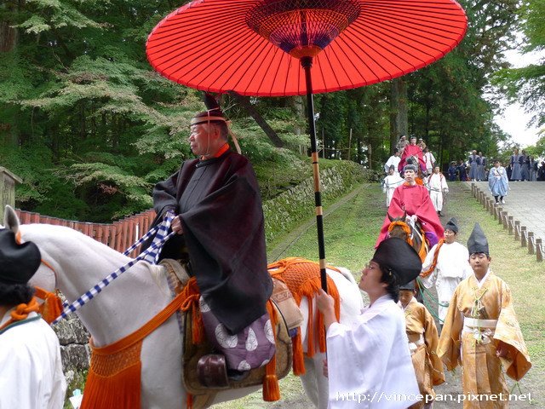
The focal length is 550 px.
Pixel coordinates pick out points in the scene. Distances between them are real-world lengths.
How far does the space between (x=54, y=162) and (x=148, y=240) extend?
417 inches

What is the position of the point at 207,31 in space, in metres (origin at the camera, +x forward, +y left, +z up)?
(3.63, 0.43, 1.15)

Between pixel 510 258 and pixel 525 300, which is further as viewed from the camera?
pixel 510 258

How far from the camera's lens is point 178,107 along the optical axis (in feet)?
39.4

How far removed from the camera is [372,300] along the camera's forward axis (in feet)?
11.1

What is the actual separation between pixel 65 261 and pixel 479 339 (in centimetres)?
400

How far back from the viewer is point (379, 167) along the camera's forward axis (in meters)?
39.8

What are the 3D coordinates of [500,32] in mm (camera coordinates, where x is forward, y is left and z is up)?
(32031, -13337, 10046)

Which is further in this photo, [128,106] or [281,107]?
[281,107]

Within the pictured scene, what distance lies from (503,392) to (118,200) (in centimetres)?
982

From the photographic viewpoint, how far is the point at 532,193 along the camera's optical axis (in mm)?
26766

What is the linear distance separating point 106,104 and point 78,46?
3184mm

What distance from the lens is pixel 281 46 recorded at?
3.60m

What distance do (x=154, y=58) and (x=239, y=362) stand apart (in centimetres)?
212

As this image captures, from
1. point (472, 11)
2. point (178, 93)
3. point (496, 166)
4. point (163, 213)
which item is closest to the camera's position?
point (163, 213)

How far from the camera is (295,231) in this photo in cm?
1861

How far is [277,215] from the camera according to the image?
725 inches

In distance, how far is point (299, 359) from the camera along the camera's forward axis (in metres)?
4.16

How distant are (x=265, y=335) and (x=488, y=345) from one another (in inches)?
108

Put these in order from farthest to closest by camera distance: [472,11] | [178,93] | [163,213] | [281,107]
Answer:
[472,11]
[281,107]
[178,93]
[163,213]

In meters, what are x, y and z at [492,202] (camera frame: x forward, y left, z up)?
(22.12, -8.90, 0.09)

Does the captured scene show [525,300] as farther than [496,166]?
No

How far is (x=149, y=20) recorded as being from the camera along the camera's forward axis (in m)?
14.1
